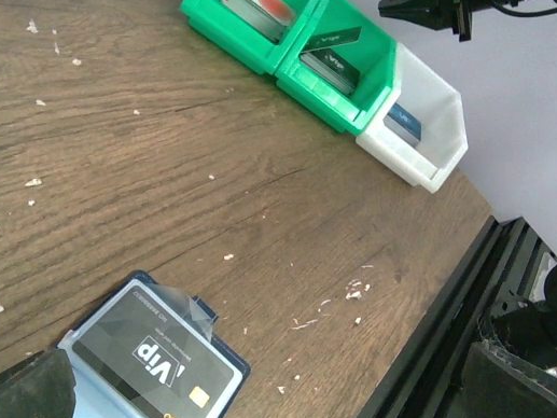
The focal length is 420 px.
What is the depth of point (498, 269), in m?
0.547
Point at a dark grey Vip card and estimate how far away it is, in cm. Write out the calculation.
Pixel: (152, 358)
Edges: (103, 316), (210, 408)
Apparent span = √((210 − 103)² + (408 − 316)²) = 141 px
Actual span ≈ 8.4 cm
Distance = focal length × actual span / apparent span = 420 × 8.4 / 141 = 25.0 cm
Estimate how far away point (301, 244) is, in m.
0.386
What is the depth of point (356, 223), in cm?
44.6
